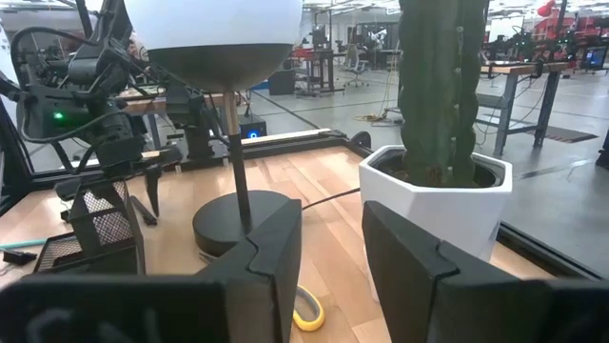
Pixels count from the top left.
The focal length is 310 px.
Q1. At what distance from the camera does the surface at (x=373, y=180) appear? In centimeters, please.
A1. Close to 29.3 centimeters.

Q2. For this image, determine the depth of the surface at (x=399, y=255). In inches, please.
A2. The depth is 2.9 inches.

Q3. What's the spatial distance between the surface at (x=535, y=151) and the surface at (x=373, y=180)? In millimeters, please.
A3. It comes to 3840 millimeters.

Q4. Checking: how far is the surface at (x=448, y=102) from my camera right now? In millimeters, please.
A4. The depth is 260 millimeters.

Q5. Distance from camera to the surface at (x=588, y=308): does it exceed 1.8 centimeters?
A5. yes

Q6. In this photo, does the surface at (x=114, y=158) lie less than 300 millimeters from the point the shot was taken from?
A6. no

